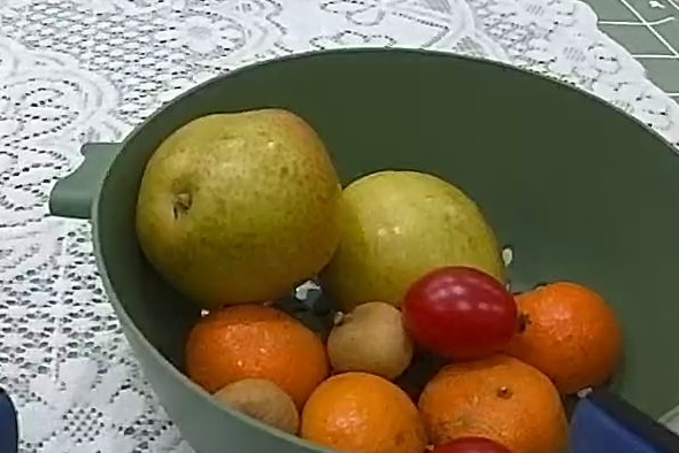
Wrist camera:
> To bring the green bowl at pixel [581, 189] over to the red tomato at pixel [460, 313], does the robot need to move it down or up in the image?
[A] down
[B] up
[A]
> Is the width of the red tomato at pixel [460, 313] shorter than 5cm?
[A] Yes
[B] No
[A]
> If the robot picked up the red tomato at pixel [460, 313], would it need to carry it left or right to reach the green bowl at pixel [581, 189]?
[A] left
[B] right
[B]
